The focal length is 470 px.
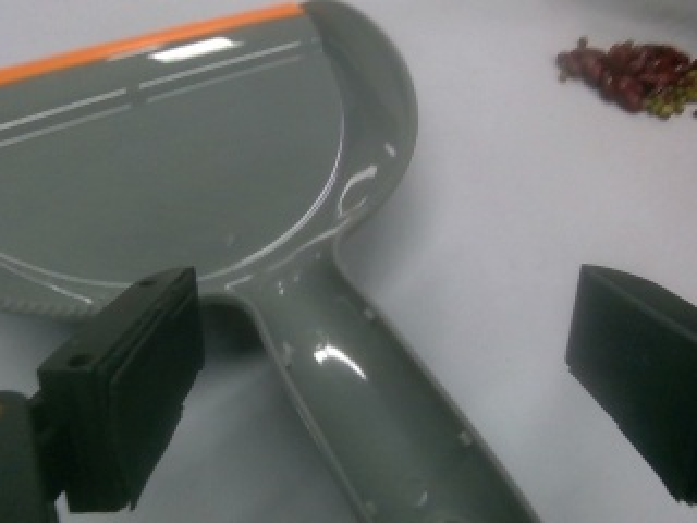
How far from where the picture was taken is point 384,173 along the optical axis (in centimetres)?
18.0

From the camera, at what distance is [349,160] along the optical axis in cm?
18.3

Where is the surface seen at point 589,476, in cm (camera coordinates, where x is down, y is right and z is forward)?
(6.1, 6.8, 13.4)

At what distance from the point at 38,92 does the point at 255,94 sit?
8.2 centimetres

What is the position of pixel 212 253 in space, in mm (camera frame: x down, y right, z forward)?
(-2, -45, 154)

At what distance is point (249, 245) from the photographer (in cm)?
15.8

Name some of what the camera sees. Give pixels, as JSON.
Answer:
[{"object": "handle", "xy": [369, 404]}]

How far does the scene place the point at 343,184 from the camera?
17.6cm

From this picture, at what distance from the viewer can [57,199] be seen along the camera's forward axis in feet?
0.52

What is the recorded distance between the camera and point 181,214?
0.529 ft

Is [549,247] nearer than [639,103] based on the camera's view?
Yes

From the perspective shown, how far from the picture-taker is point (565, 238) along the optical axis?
7.02 inches

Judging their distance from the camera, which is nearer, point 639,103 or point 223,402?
point 223,402

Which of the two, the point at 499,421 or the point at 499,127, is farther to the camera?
the point at 499,127

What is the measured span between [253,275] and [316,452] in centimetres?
5.3

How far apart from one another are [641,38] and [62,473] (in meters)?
0.32

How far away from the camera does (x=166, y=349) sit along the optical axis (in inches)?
3.07

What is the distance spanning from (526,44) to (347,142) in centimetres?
12.2
